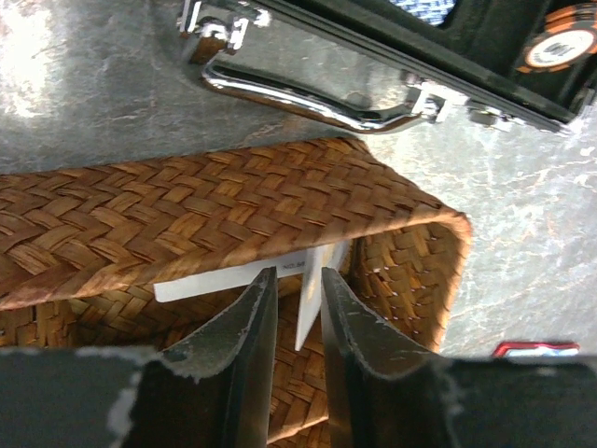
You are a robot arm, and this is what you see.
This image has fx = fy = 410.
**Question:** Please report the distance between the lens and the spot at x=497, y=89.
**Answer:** 173 mm.

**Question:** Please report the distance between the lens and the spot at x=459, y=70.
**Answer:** 158 mm.

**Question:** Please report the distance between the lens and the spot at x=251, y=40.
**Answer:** 160 mm.

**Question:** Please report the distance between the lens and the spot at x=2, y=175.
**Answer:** 145 mm.

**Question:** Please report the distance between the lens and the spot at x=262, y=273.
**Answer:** 135 mm.

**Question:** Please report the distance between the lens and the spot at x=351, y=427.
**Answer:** 55 mm.

